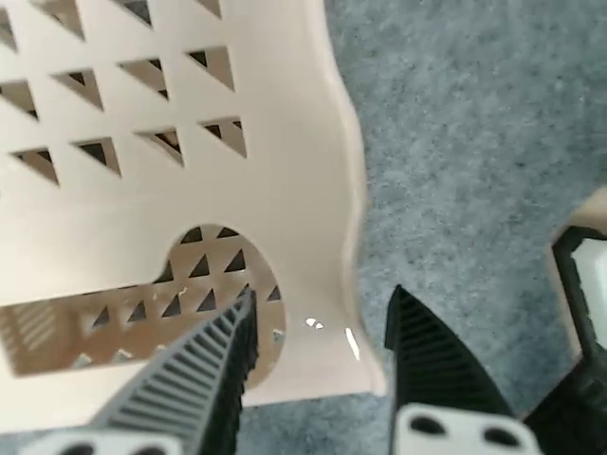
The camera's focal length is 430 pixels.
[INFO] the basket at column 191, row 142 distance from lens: 10.1 cm
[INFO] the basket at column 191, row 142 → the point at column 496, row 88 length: 13.3 cm
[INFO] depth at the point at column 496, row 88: 17.4 cm
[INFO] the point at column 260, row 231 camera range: 10.9 cm
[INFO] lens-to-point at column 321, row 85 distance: 9.7 cm
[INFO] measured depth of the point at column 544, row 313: 19.9 cm
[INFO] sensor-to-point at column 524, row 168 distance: 18.2 cm
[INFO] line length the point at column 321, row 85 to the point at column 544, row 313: 16.5 cm
